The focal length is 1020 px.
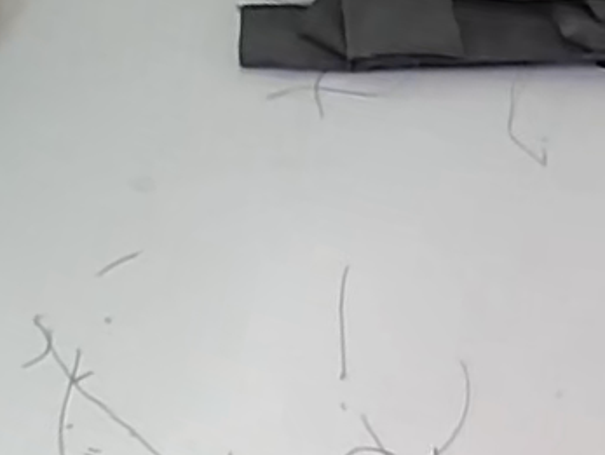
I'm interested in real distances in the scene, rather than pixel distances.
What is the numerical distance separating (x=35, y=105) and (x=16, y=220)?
0.221 ft

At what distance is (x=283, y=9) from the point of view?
0.50 m

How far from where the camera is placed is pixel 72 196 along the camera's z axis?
431 millimetres

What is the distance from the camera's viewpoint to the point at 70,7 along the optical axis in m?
0.50

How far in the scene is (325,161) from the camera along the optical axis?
1.468 feet

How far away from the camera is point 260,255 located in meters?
0.42

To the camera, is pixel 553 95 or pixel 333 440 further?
pixel 553 95

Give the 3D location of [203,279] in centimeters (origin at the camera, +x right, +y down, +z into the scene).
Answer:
(-4.0, 2.1, 40.5)

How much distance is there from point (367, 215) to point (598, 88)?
0.13 m

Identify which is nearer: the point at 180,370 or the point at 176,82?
the point at 180,370

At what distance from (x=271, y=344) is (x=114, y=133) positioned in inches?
5.13

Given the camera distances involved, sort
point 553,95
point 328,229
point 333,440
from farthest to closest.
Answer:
point 553,95, point 328,229, point 333,440

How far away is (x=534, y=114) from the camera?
459 mm

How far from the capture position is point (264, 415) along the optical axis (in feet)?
1.23

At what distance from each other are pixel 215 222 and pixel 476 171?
117mm

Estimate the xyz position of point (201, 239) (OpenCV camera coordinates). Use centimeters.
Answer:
(-4.2, 0.5, 41.8)

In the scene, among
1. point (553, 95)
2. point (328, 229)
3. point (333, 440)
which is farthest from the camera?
point (553, 95)

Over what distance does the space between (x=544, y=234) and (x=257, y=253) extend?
121mm

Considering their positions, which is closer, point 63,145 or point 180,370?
point 180,370

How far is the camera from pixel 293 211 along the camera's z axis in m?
0.43

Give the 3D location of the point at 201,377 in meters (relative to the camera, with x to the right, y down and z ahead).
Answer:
(-0.038, 0.056, 0.382)

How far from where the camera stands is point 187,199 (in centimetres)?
42.9

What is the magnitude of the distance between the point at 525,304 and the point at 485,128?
3.38 inches
